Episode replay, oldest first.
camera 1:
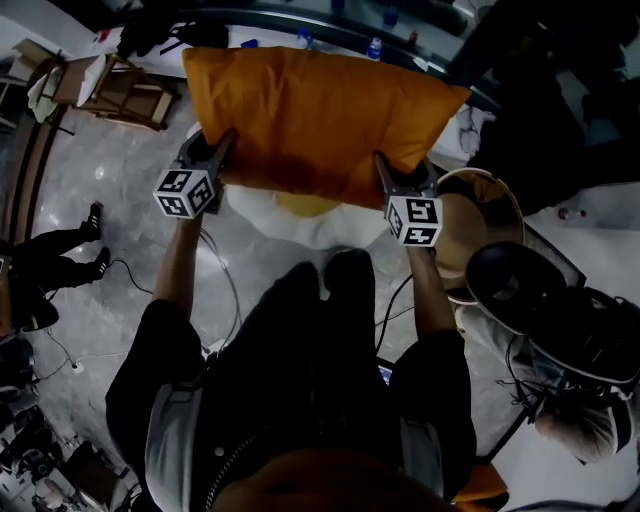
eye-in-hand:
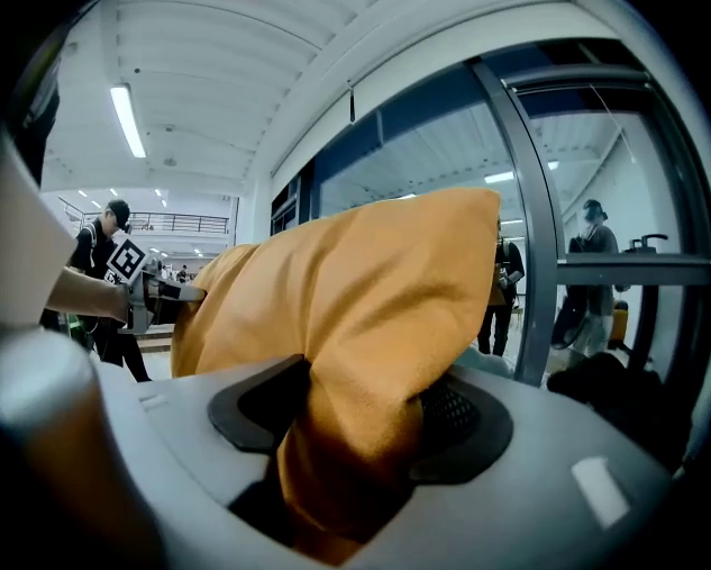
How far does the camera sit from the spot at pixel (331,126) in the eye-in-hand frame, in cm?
105 cm.

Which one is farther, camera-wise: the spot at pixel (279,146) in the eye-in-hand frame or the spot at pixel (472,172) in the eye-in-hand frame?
The spot at pixel (472,172) in the eye-in-hand frame.

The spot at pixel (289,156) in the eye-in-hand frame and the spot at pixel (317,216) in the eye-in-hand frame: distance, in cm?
95 cm.

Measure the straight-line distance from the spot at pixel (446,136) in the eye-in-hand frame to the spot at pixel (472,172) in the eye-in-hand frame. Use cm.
104 cm.

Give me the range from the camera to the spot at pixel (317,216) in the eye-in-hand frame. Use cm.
163 cm.

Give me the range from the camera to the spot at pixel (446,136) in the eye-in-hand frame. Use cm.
166 cm.

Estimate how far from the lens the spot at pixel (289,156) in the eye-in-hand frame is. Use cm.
169 cm.

